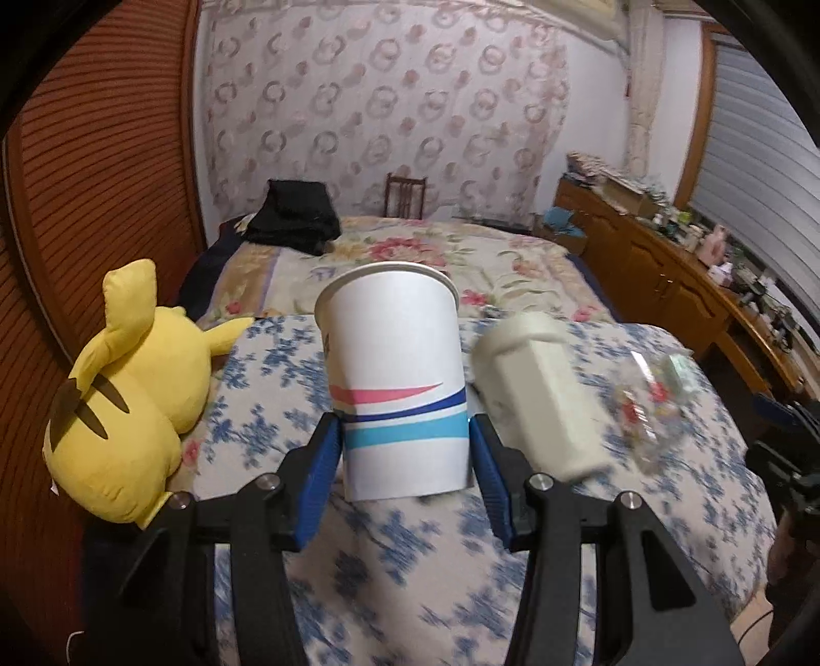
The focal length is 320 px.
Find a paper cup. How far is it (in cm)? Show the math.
Position in the image: (385, 317)
Opposite edges: (330, 384), (463, 374)
Apparent span = sqrt((463 - 330)^2 + (384 - 374)^2) = 133 px
True span ≈ 4.9 cm
Distance = focal length * true span / apparent span = 320 * 4.9 / 133 = 11.8 cm
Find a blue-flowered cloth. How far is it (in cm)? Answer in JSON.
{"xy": [394, 581], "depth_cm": 15.4}
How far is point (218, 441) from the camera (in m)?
0.21
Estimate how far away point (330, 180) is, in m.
1.72
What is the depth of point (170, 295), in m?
0.74
